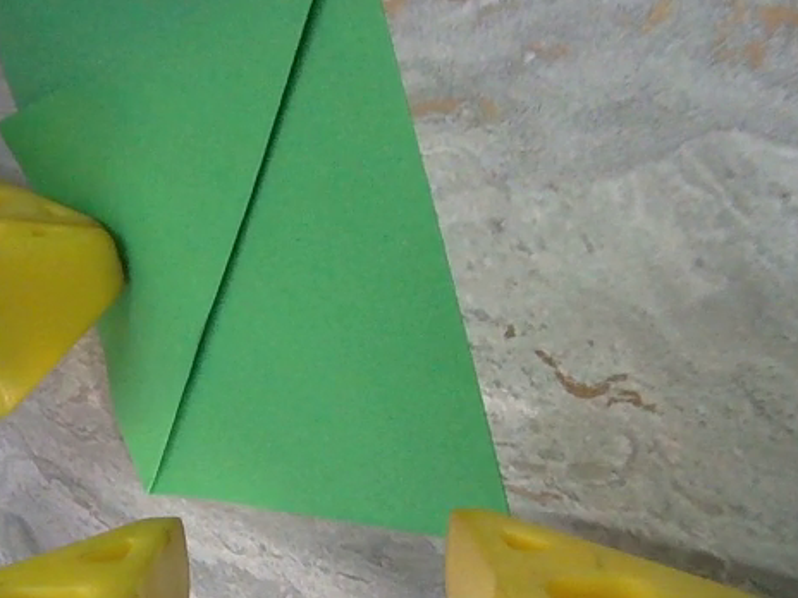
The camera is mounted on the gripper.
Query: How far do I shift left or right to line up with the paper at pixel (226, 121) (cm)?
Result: 1.5 cm to the left.
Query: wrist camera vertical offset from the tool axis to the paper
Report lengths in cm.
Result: 4.9 cm up.
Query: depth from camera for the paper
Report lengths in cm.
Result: About 11.7 cm.
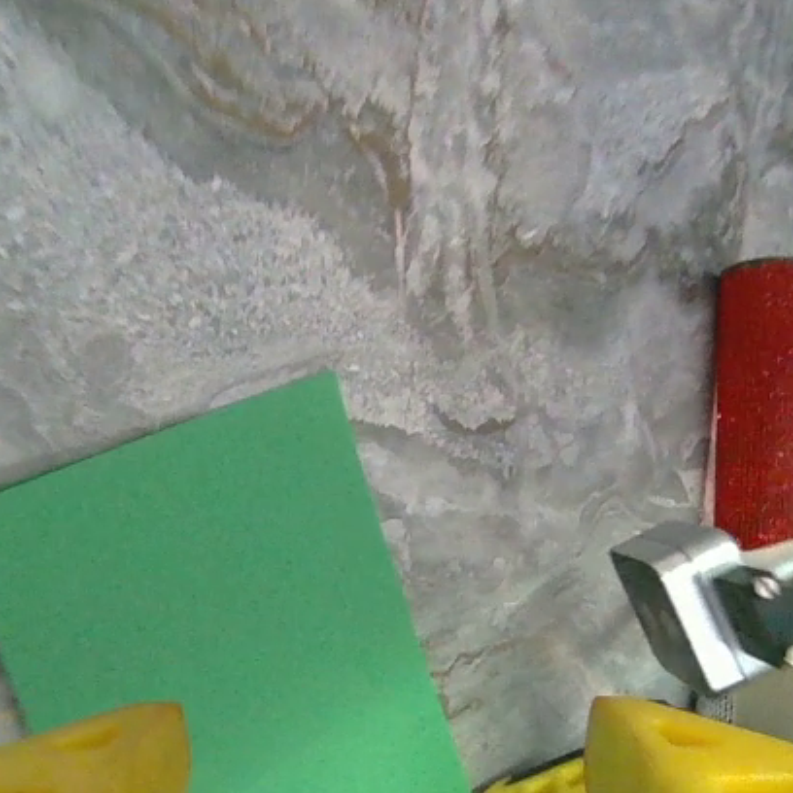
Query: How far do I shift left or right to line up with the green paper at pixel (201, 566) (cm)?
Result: 4.1 cm to the left.
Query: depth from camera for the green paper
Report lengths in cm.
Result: About 17.4 cm.
